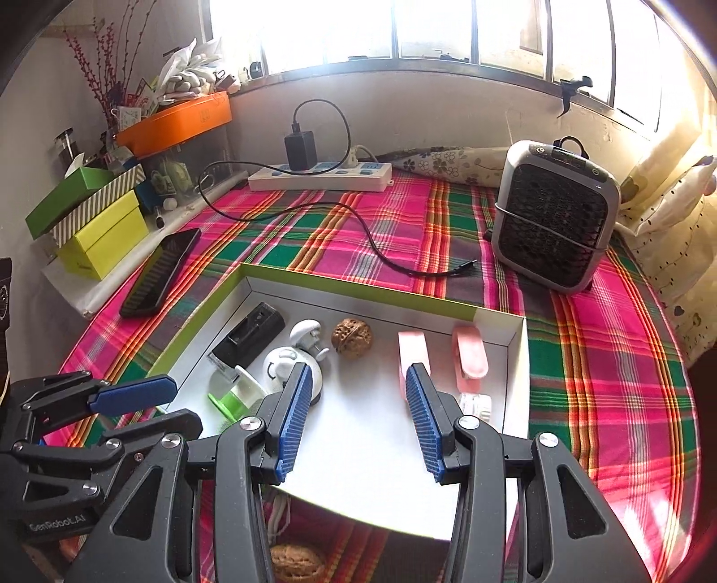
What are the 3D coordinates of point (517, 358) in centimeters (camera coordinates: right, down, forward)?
(10.9, 3.9, 16.1)

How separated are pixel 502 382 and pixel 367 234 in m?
0.216

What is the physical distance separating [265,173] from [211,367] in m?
0.393

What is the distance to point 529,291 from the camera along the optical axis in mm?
233

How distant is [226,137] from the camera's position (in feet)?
1.726

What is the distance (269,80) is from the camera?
0.422 metres

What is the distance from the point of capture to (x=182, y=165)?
0.429 metres

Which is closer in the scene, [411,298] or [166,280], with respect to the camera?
[411,298]

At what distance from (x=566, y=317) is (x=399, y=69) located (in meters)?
0.466

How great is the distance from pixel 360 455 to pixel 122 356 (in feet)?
0.866

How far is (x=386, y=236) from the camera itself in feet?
1.017

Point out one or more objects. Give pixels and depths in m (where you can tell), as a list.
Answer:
- black phone [161,271]: 0.288 m
- white panda toy [287,363]
- green-and-white spool [232,396]: 0.153 m
- walnut [351,337]: 0.185 m
- loose cable [372,237]
- black lighter-like case [248,336]: 0.193 m

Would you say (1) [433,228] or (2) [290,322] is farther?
(1) [433,228]

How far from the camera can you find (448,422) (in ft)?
0.257

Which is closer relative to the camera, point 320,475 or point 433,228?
point 320,475

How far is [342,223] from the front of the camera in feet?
1.105

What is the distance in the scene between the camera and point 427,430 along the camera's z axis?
0.082 meters

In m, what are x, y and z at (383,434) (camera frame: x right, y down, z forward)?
(0.017, 0.083, 0.157)
